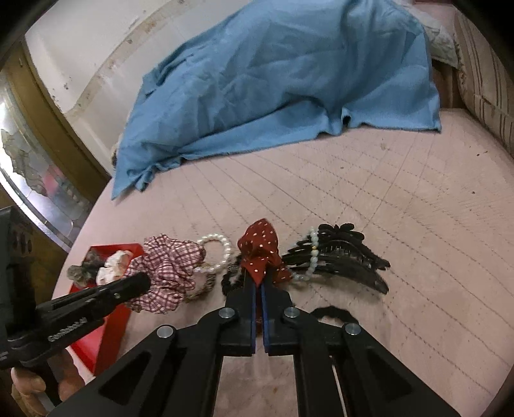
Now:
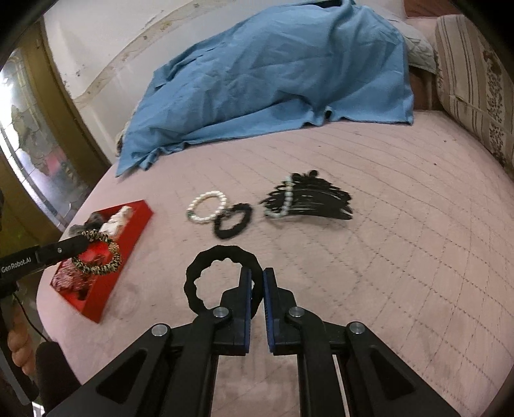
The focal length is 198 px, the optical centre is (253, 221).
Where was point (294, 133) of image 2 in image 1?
[308, 147]
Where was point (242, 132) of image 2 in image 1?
[245, 144]
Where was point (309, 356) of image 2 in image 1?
on the gripper
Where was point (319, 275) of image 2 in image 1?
hidden
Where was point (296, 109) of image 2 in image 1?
[307, 113]
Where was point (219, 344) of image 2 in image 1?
on the gripper
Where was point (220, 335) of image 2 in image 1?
on the gripper
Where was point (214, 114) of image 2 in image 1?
[211, 124]
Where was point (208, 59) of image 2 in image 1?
[199, 59]
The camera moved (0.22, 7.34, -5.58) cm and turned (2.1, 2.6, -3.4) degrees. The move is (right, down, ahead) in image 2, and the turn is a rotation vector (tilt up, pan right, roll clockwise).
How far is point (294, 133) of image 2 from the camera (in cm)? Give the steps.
In image 1: (308, 147)
Lens distortion: too large to triangulate
Depth by eye ≈ 38.8 cm
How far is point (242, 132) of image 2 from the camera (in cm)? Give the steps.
In image 1: (245, 144)
Lens distortion: too large to triangulate
Depth by eye ≈ 46.5 cm
